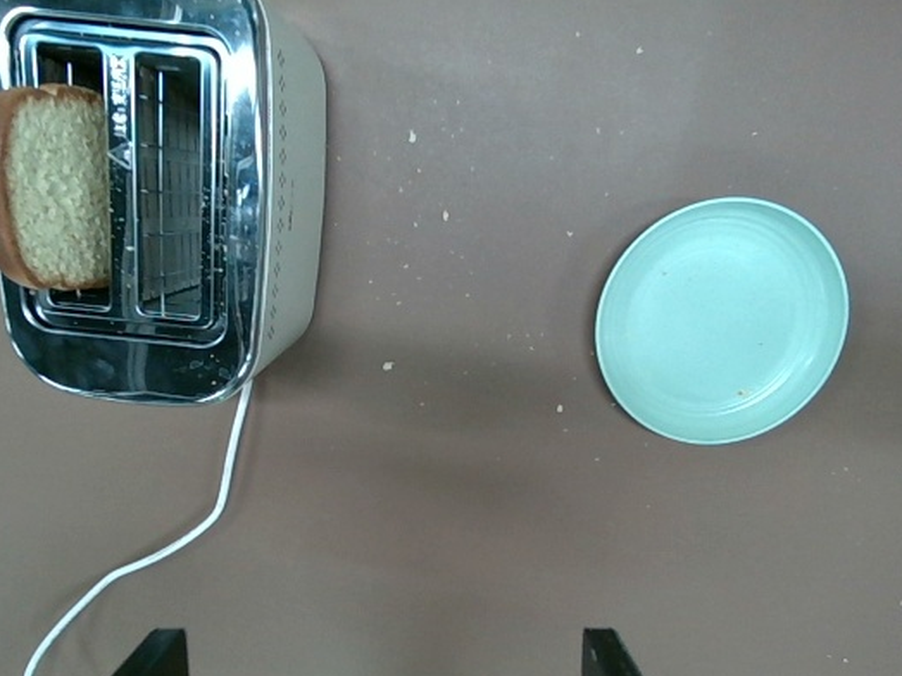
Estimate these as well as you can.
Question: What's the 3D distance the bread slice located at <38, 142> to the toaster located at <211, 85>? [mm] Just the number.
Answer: 90

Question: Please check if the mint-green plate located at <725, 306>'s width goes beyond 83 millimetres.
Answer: yes

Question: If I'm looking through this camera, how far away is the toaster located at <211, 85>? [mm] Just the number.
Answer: 346

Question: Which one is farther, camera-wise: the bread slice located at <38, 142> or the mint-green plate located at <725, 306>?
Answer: mint-green plate

